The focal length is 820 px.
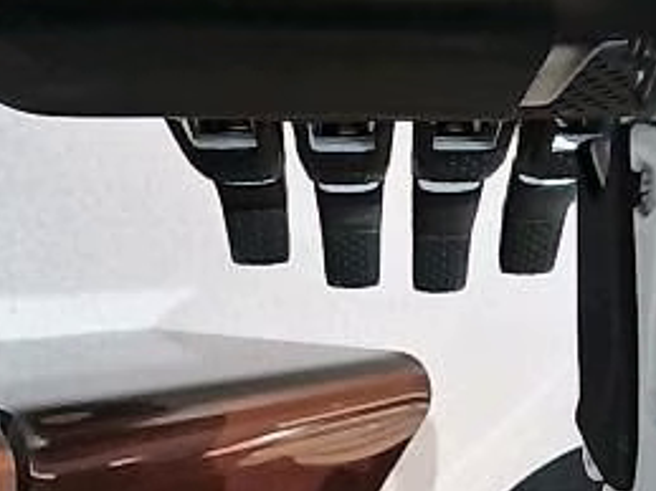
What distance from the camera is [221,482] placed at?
441 mm

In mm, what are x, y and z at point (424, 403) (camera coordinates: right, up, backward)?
(66, -110, -543)

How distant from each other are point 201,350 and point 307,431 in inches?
6.36

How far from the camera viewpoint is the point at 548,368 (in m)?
1.228

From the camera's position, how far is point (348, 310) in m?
0.976

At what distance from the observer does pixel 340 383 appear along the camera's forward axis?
501 millimetres

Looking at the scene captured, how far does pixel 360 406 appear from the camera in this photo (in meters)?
0.503

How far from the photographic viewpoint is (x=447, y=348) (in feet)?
3.552

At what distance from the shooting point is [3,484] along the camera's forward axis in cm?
35.6

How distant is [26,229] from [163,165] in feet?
0.503

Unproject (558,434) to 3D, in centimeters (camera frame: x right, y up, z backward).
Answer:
(36.1, -29.9, -121.7)

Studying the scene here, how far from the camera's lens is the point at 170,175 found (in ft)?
2.773

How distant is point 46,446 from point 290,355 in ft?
0.715

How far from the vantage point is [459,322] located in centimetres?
110.5

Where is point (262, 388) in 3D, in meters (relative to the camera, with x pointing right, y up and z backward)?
(-0.037, -0.084, -0.461)
